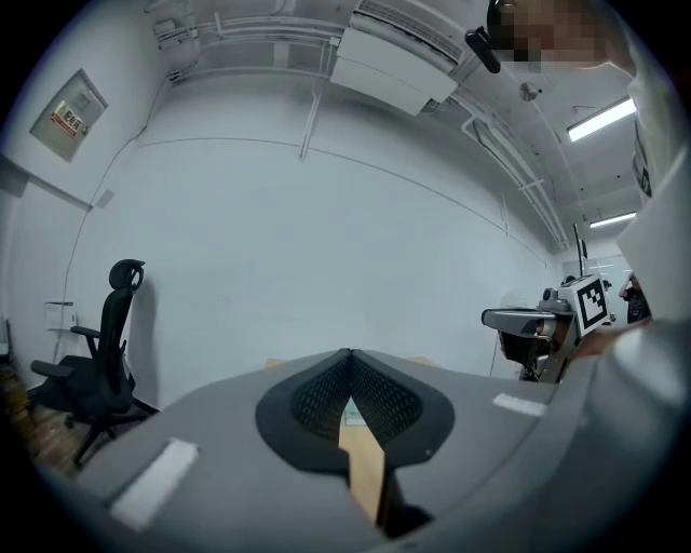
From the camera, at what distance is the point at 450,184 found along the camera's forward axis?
1351mm

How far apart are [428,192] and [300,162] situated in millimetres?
1043

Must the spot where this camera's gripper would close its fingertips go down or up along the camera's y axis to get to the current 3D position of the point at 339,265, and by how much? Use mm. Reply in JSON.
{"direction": "up", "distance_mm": 110}

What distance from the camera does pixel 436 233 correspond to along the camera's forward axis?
3.976ft

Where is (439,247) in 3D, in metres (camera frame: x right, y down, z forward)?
(0.739, -0.217, 1.207)

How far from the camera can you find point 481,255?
1389 millimetres

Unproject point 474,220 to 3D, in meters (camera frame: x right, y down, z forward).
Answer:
(1.316, -0.563, 1.409)

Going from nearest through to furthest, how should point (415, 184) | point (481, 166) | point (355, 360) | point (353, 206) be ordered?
point (355, 360)
point (353, 206)
point (415, 184)
point (481, 166)

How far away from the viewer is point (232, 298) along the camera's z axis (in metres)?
0.779

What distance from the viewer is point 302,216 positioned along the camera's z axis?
0.923 metres

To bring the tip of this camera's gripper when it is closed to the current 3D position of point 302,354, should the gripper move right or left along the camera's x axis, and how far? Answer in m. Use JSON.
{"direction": "left", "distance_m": 0.264}

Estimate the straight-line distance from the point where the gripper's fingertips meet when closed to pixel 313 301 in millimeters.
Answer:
824

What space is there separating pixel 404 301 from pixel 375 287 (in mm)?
240

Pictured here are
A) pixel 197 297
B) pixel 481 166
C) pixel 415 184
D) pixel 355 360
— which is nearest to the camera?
pixel 355 360

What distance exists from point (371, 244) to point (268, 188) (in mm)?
740

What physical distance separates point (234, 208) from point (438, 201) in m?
1.555

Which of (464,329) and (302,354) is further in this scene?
(464,329)

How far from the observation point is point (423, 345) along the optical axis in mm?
1089

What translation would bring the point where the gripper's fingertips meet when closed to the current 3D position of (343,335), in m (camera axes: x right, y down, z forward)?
(-0.033, 0.305, 0.821)

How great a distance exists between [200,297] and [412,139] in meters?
2.135

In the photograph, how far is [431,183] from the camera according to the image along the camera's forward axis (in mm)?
1262

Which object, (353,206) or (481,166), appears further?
(481,166)

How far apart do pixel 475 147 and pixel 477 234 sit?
1648mm

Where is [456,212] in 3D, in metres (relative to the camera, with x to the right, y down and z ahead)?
(1.018, -0.591, 1.322)

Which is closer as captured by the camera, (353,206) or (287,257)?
(287,257)

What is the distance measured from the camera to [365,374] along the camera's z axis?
0.297 feet

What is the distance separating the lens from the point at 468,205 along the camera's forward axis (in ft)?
4.598
